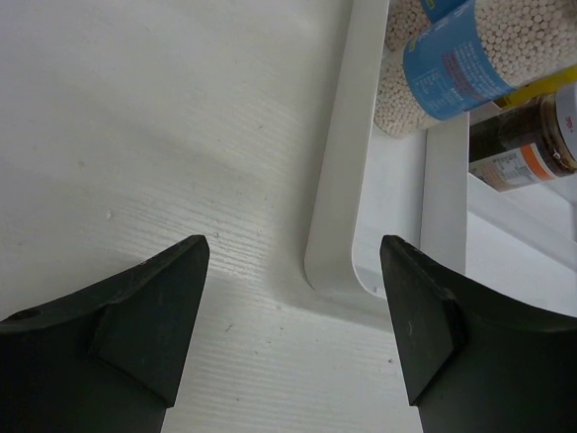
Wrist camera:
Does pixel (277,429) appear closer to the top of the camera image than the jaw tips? no
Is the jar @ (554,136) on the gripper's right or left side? right
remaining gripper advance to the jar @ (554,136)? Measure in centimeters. 10.9
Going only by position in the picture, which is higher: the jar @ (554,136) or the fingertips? the jar @ (554,136)
